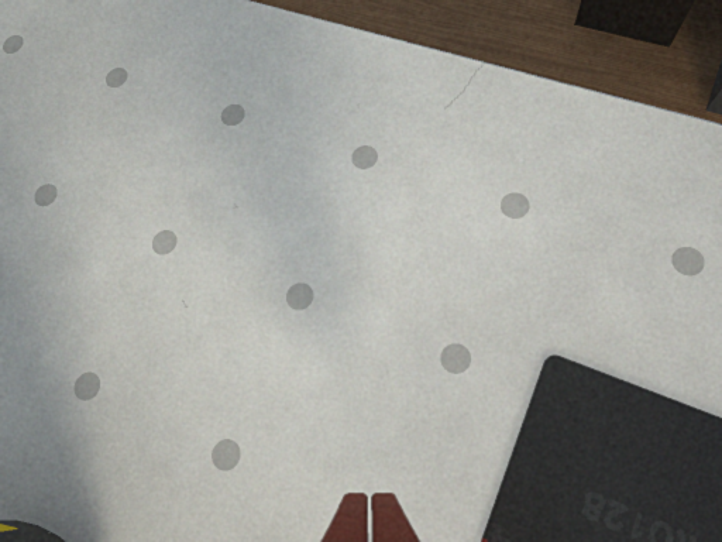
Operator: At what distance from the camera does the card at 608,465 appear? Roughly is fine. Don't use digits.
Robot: fourteen centimetres
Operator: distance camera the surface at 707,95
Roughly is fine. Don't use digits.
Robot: one hundred eleven centimetres
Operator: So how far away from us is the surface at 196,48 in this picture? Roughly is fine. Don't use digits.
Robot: twenty centimetres
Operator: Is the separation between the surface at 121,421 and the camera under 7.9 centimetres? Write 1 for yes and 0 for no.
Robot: 0
